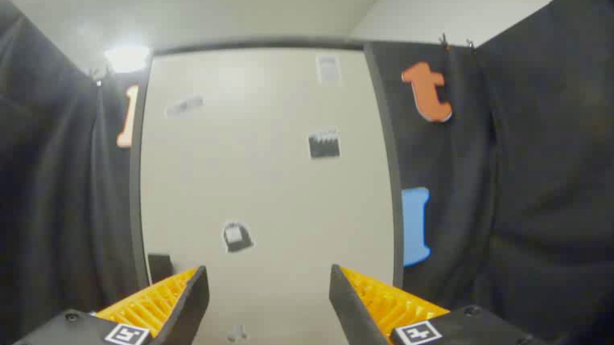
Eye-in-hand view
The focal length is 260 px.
Q1. Depth to the closed shoe cabinet door @ <270, 183>, please.
Options: 0.053 metres | 0.181 metres | 0.098 metres | 0.332 metres
A1. 0.332 metres

Q2. Estimate depth: the spot at pixel <376, 255>.
Options: 0.159 metres | 0.328 metres | 0.077 metres
A2. 0.328 metres

Q3. does the spot at pixel <284, 315> sit further than 0.56 metres away from the lens
Options: No | Yes
A3. No

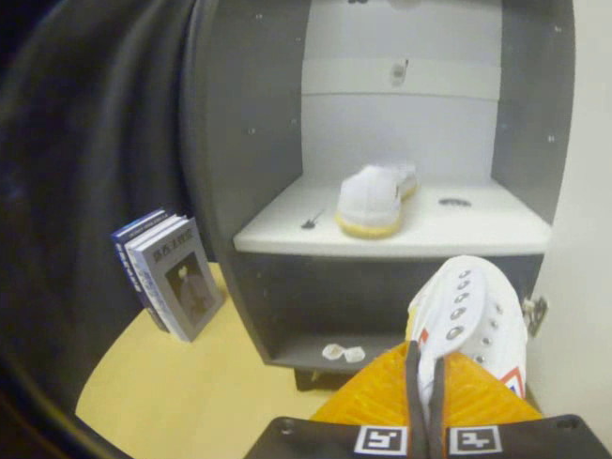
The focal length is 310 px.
Q4. Depth to the spot at pixel <361, 334>, please.
Options: 0.278 metres | 0.187 metres | 0.413 metres | 0.613 metres
A4. 0.413 metres

Q5. Estimate depth: the tan sole @ <369, 232>.
Options: 0.789 metres | 0.292 metres | 0.480 metres
A5. 0.292 metres

Q6. does the shoe cabinet @ <243, 126> sit further than 0.1 metres away from the lens
Options: No | Yes
A6. Yes

